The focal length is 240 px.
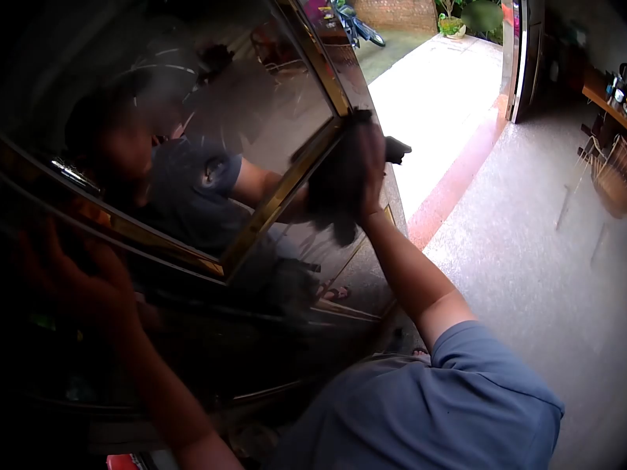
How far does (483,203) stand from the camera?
1.215 meters

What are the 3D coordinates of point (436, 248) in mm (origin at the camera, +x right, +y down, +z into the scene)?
(743, 79, 1338)

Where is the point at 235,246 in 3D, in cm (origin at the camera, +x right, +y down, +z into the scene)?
(-10.8, 1.5, 32.3)

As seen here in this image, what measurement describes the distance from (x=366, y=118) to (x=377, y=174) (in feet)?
0.318

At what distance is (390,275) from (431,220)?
1.161 metres

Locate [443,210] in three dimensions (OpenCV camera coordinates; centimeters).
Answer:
(81.6, -15.8, 136.1)

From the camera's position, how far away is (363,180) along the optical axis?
37.2cm

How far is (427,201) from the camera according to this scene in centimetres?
143.2

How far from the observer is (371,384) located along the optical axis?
287mm

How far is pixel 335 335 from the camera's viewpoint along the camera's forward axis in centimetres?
108.1

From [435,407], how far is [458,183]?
1.518 m

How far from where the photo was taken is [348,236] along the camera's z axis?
408 millimetres

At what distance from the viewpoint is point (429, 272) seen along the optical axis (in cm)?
36.3

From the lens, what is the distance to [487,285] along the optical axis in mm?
1088

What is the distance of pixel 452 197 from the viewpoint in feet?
4.408
